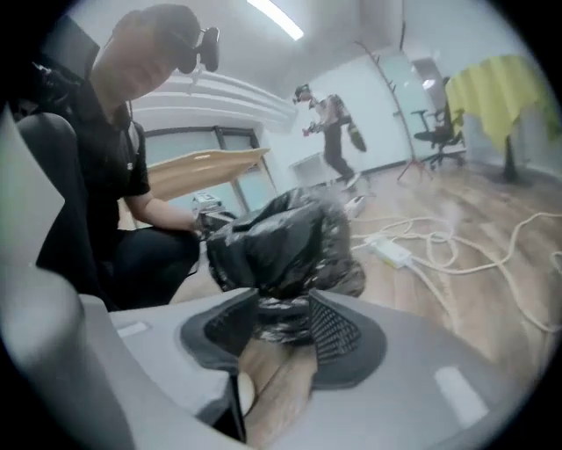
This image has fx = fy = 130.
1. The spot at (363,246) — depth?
around 469 millimetres
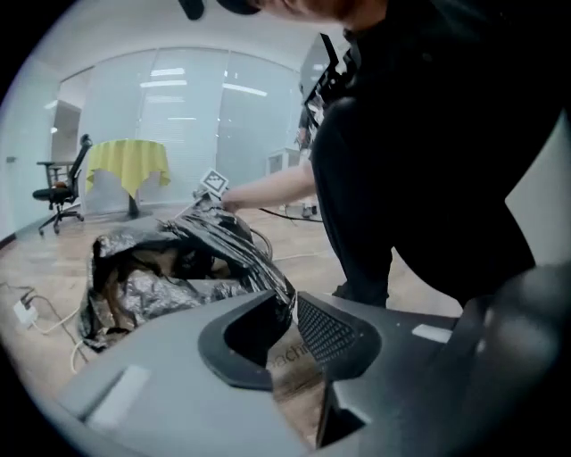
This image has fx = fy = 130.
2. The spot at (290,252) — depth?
around 762 millimetres
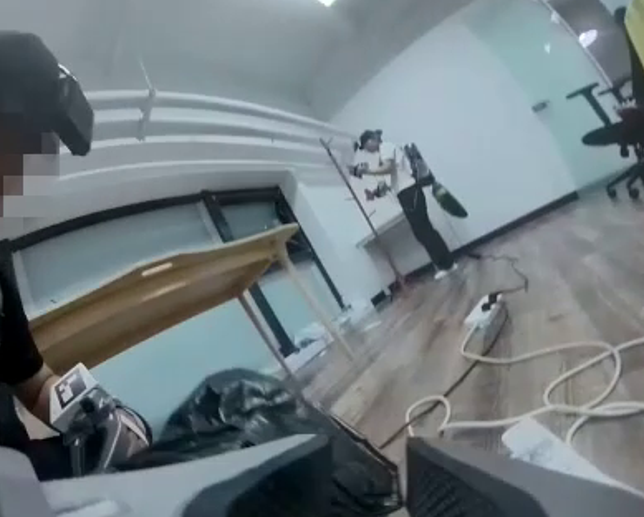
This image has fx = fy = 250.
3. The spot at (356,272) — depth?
around 2982 millimetres
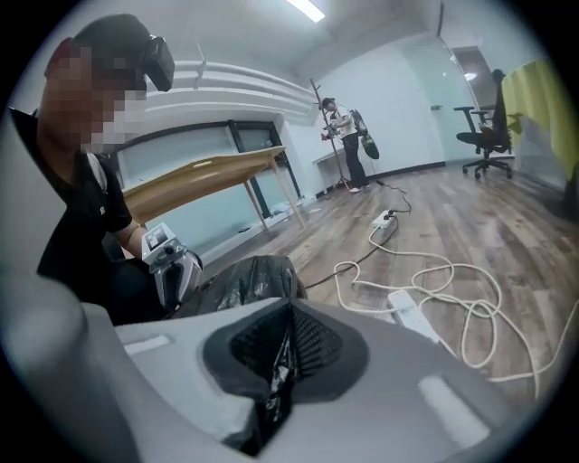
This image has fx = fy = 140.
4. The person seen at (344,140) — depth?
around 1831 millimetres
